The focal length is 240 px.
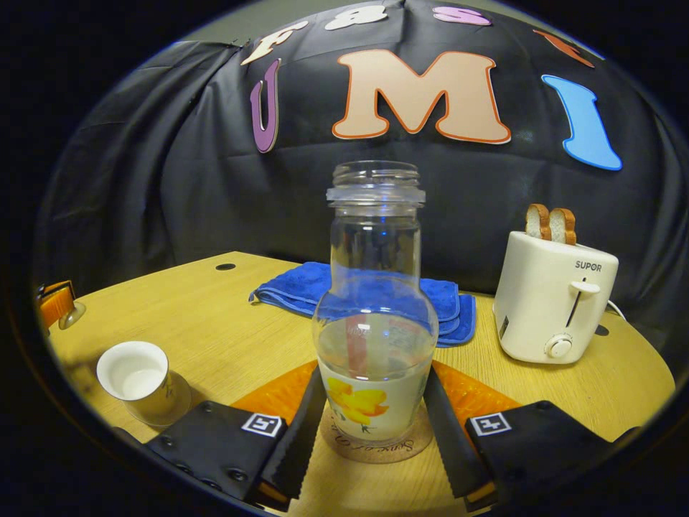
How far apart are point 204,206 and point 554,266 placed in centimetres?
106.1

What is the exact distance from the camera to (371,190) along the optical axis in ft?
0.276

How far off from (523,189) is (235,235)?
2.846 feet

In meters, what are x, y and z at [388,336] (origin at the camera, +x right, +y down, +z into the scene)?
(0.017, 0.036, 0.087)

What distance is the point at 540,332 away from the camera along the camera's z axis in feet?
0.574

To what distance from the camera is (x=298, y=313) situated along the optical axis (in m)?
0.366

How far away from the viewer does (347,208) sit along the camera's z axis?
0.089 meters

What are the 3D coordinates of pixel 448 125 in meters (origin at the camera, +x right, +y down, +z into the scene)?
(0.192, -0.304, 0.347)

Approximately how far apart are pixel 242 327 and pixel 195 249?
29.03 inches

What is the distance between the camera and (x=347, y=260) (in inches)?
3.68

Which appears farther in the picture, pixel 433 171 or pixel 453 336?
pixel 433 171

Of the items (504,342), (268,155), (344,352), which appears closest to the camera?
(344,352)

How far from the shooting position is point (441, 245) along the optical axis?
43.9 cm

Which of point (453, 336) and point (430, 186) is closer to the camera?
point (453, 336)

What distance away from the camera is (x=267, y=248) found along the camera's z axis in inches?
28.10

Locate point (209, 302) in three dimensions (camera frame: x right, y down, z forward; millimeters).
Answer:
(-272, 95, 393)

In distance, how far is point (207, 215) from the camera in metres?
0.816

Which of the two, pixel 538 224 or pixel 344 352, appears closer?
pixel 344 352

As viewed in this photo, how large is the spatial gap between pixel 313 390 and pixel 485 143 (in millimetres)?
492

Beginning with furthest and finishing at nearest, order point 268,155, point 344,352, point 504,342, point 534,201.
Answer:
point 268,155 > point 534,201 > point 504,342 > point 344,352

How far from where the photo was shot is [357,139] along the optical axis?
0.450 m

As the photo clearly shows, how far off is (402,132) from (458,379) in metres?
0.482
